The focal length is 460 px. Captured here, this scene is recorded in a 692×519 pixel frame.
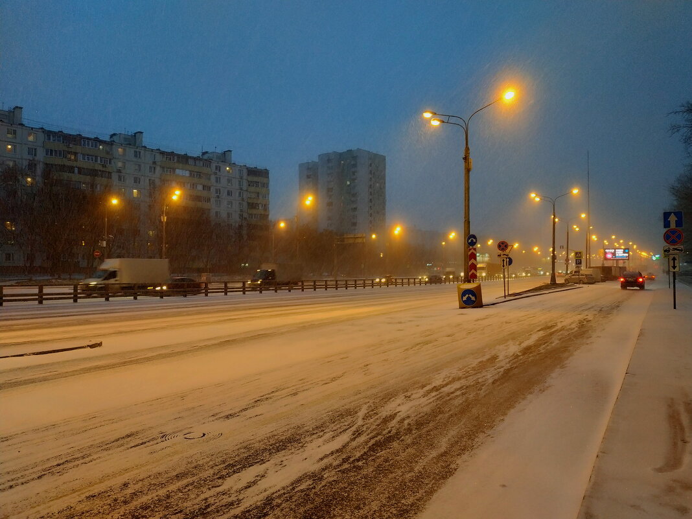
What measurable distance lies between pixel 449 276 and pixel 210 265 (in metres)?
38.2

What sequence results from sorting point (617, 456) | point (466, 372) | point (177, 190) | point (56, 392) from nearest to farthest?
point (617, 456)
point (56, 392)
point (466, 372)
point (177, 190)

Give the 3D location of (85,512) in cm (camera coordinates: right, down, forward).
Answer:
(-179, 174, 318)

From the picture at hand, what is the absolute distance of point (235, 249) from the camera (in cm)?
7425

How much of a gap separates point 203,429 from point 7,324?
14.0m

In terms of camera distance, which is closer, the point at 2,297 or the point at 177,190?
the point at 2,297

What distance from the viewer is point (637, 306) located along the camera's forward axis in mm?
21000

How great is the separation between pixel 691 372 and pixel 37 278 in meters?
58.6

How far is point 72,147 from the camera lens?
226 feet

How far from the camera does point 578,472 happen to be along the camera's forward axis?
3760 mm

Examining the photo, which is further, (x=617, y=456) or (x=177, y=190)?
(x=177, y=190)

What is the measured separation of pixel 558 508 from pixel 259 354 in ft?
22.0

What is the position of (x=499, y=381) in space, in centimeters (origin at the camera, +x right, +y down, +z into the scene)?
(229, 182, 687)

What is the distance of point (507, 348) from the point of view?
9.67 m

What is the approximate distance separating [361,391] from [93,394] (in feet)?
11.8

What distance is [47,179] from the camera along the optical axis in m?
53.1

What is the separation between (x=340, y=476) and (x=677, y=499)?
8.06ft

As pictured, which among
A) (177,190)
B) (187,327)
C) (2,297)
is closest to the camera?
(187,327)

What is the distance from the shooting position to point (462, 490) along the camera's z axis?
3.47 m

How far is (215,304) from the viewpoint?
24062 mm

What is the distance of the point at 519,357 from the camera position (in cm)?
870

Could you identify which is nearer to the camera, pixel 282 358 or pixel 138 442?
pixel 138 442

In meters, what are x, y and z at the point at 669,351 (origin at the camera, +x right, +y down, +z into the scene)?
(6.33, 1.80, 9.02)
